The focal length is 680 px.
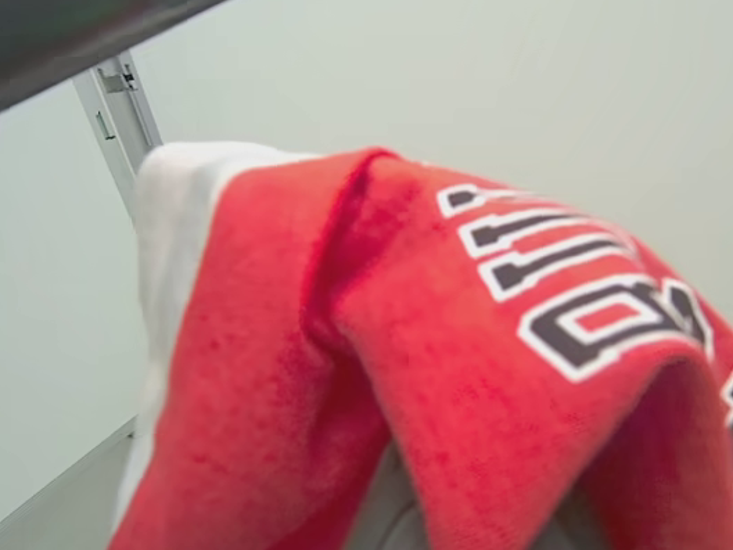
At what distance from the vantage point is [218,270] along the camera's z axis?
104 millimetres

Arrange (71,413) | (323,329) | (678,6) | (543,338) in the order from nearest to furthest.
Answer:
(543,338) < (323,329) < (678,6) < (71,413)

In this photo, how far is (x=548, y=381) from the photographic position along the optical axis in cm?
6.9

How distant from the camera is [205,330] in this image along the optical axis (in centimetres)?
10.2

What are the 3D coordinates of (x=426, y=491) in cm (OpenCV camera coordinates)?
(0.6, 2.3, 7.1)

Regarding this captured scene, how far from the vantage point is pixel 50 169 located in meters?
0.852

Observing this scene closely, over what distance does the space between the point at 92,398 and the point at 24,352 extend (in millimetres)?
112

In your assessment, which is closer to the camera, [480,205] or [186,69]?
[480,205]

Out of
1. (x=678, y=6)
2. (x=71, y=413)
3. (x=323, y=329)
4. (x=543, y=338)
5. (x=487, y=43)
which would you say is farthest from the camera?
(x=71, y=413)

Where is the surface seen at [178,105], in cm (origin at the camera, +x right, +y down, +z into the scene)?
(-25.2, -22.8, 96.8)

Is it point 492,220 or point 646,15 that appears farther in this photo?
point 646,15

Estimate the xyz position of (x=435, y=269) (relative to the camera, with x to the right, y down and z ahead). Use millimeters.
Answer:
(9, -1, 84)

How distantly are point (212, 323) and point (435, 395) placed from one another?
0.040m

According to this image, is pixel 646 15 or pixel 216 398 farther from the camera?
pixel 646 15

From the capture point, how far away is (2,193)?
81.0 centimetres

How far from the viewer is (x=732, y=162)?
63.5 centimetres

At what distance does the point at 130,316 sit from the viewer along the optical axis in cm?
95.8

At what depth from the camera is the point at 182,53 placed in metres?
0.921

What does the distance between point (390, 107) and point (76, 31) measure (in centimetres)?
72.4

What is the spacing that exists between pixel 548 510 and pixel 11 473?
909 mm

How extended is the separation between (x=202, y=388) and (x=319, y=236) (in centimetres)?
2.8

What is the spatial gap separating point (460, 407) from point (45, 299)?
34.48 inches

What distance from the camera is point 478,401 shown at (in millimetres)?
72
